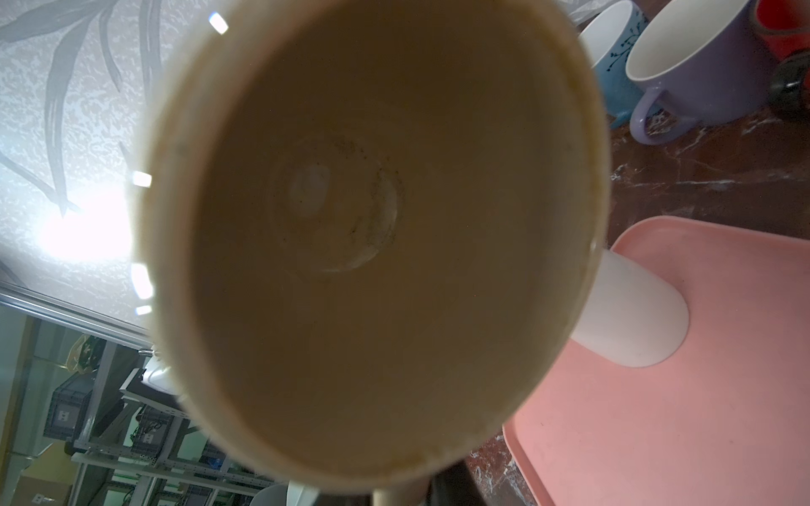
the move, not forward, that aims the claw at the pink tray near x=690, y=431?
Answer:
208 millimeters to the right, 106 millimeters down.
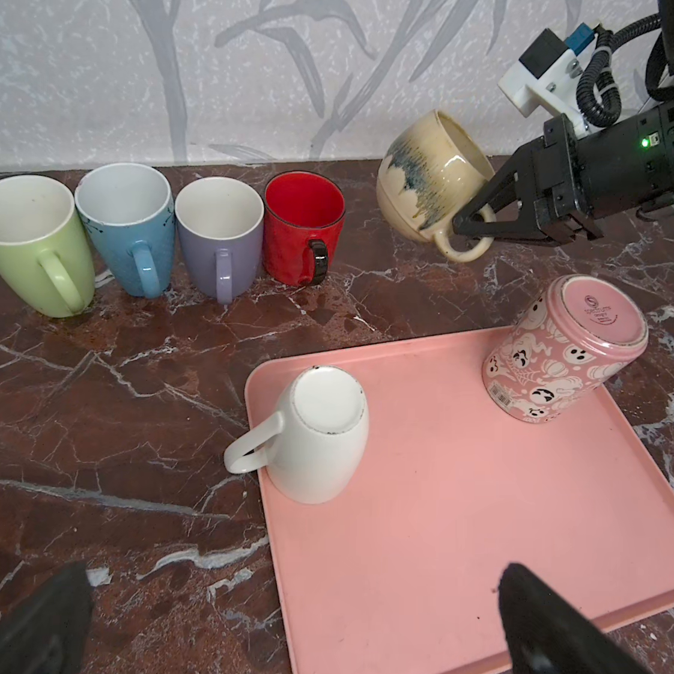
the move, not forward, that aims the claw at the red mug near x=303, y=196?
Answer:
5 millimeters to the right, 34 millimeters up.
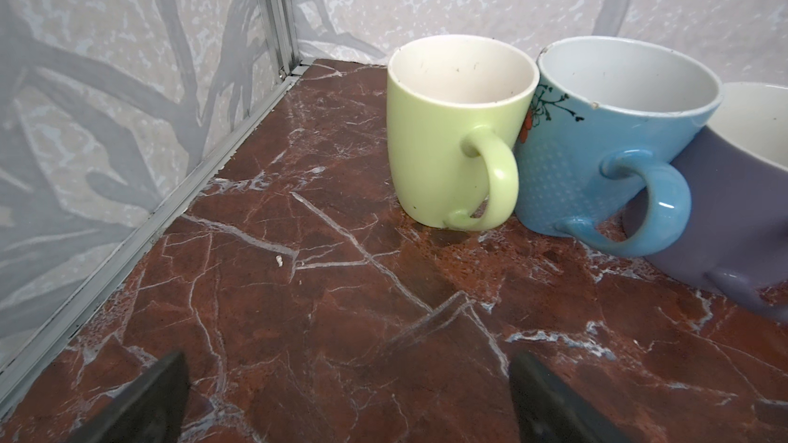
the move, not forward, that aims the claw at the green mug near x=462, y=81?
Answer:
77 millimeters to the right, 51 millimeters up.
